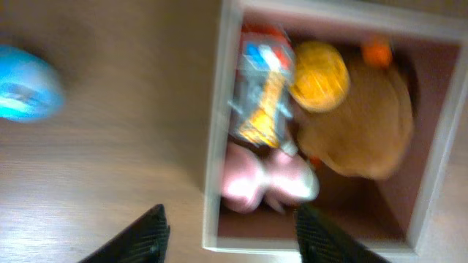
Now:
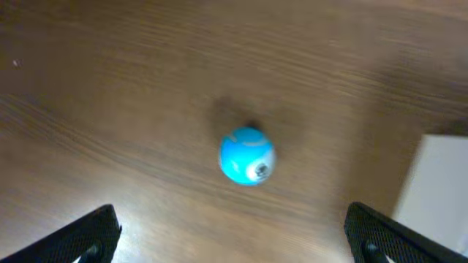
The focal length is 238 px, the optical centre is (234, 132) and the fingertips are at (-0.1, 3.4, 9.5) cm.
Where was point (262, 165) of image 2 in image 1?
[19, 87]
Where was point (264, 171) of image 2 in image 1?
[33, 97]
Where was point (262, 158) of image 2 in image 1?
[9, 77]
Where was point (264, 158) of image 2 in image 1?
[14, 78]
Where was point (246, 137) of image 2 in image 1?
out of view
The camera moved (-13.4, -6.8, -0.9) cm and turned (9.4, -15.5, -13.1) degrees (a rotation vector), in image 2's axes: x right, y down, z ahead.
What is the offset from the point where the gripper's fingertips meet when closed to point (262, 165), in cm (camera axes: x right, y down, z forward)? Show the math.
Match in image 1: (19, 87)
Lens distortion: small
Without the rotation = (19, 87) rotated by (-9.4, 15.5, 13.1) degrees = (126, 99)
Shift in x = 126 - 262 = -136 px
Pixels from centre = 126 - 234 = -108 px
Depth = (focal length · move right - pixels from centre · move ahead) / shift = (238 · (-13.4) - (-108) · (-0.9)) / (-136) = (-3189.2 - 97.2) / (-136) = -3286.4 / (-136) = 24.2 cm
Right of the camera = (x - centre x) · depth / focal length = (262 - 234) · 24.2 / 238 = 2.8 cm
Down from the camera = (y - centre y) · depth / focal length = (165 - 132) · 24.2 / 238 = 3.4 cm
Offset = (right, down, depth) - fingertips = (2.8, 3.4, 24.2) - (-0.1, 3.4, 9.5) = (2.9, 0.0, 14.7) cm
If I closed now, would that point be between the fingertips? no
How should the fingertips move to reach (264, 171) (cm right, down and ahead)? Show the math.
Match in image 1: (33, 97)
Lens distortion: small
Without the rotation = (33, 97) rotated by (-9.4, 15.5, 13.1) degrees = (133, 108)
Shift in x = 133 - 264 = -131 px
Pixels from centre = 133 - 234 = -101 px
Depth = (focal length · move right - pixels from centre · move ahead) / shift = (238 · (-13.4) - (-101) · (-0.9)) / (-131) = (-3189.2 - 90.9) / (-131) = -3280.1 / (-131) = 25.0 cm
Right of the camera = (x - centre x) · depth / focal length = (264 - 234) · 25.0 / 238 = 3.2 cm
Down from the camera = (y - centre y) · depth / focal length = (171 - 132) · 25.0 / 238 = 4.1 cm
Offset = (right, down, depth) - fingertips = (3.2, 4.1, 25.0) - (-0.1, 3.4, 9.5) = (3.3, 0.7, 15.5) cm
If I closed now, would that point be between the fingertips? no
